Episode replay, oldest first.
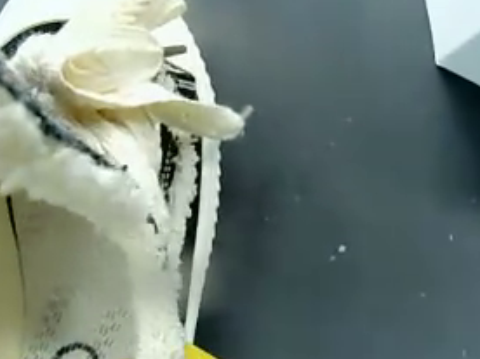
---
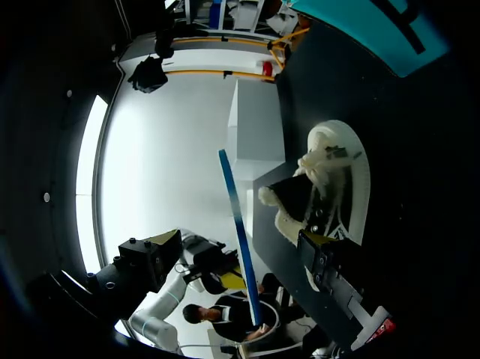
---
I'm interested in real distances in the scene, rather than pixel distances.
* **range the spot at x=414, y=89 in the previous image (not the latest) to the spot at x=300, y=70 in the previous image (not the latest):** 71 mm
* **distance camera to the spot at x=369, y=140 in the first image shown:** 178 mm
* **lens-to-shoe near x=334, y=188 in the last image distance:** 164 mm
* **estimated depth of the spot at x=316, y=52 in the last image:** 234 mm
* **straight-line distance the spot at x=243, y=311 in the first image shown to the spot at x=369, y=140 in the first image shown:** 103 mm
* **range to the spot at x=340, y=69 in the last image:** 185 mm
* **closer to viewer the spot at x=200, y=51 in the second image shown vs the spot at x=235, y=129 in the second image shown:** the spot at x=235, y=129 in the second image shown
